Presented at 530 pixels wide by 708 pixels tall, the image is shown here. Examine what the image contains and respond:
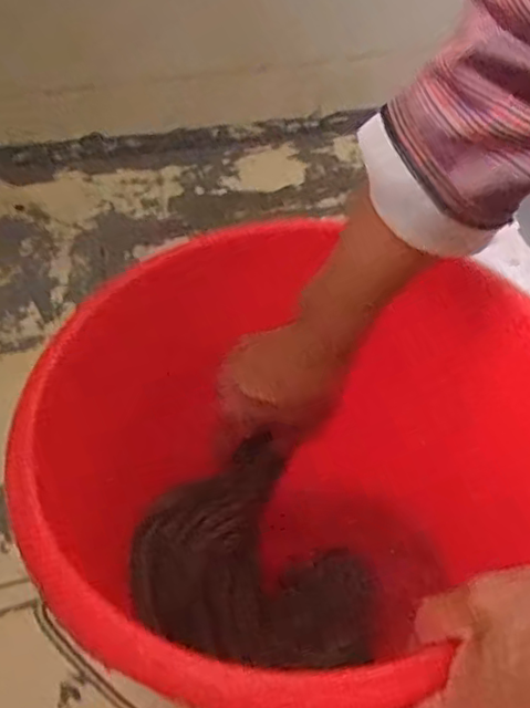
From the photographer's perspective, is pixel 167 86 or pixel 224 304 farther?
pixel 167 86

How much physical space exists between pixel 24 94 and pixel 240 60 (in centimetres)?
25.2

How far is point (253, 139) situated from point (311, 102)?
0.098 m

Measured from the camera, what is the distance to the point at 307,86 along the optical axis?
0.930m

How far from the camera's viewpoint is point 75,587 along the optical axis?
30.3 cm

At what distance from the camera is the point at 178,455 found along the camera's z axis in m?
0.510

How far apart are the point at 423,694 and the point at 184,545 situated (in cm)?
25.1

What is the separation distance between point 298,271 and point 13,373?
385 millimetres

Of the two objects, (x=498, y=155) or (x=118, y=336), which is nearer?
(x=498, y=155)

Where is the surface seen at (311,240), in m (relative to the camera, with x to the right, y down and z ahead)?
(0.031, -0.077, 0.478)

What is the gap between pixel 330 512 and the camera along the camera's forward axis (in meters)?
0.590

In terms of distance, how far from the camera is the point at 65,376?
428 millimetres

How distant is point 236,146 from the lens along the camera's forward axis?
940mm

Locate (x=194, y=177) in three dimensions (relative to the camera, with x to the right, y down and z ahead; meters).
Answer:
(-0.091, -0.228, 0.920)

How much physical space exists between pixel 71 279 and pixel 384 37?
0.510m

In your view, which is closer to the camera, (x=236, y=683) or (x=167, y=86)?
(x=236, y=683)

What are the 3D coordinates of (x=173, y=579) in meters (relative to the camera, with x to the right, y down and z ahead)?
(-0.063, 0.155, 0.494)

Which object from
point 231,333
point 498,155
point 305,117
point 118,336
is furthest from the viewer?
point 305,117

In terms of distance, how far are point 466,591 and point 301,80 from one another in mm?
776

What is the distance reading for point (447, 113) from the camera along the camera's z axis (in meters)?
0.338

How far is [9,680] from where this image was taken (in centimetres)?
54.8

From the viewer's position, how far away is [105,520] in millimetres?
455

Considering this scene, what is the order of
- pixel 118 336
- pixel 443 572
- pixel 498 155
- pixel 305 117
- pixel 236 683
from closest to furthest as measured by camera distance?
pixel 236 683 < pixel 498 155 < pixel 118 336 < pixel 443 572 < pixel 305 117
